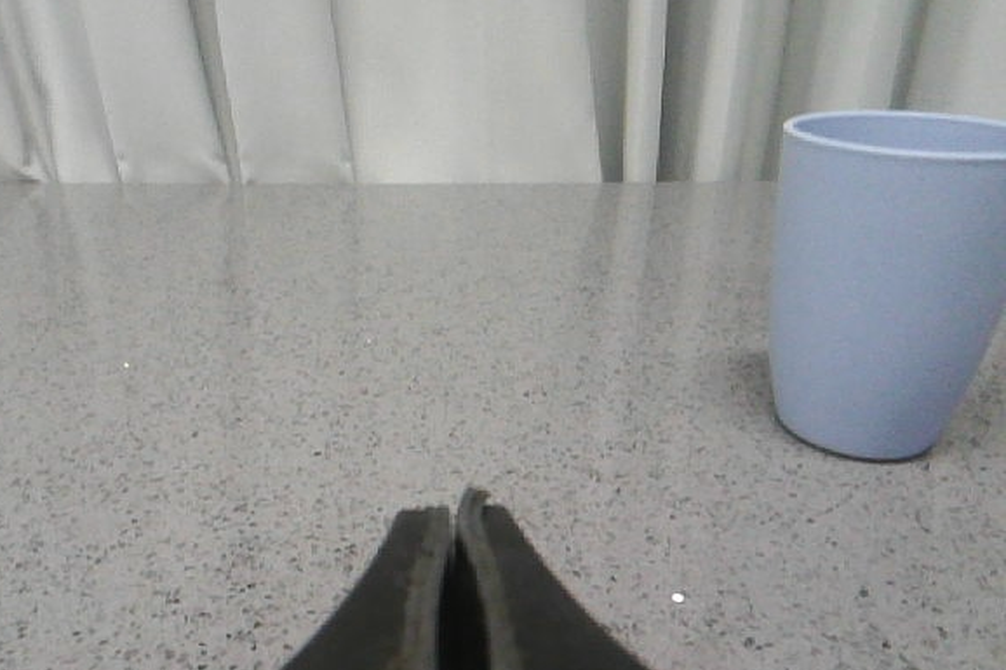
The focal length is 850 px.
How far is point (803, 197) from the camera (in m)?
0.27
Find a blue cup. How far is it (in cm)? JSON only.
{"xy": [888, 291], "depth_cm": 25.8}
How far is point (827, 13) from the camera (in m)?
0.65
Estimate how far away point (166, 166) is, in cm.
66.5
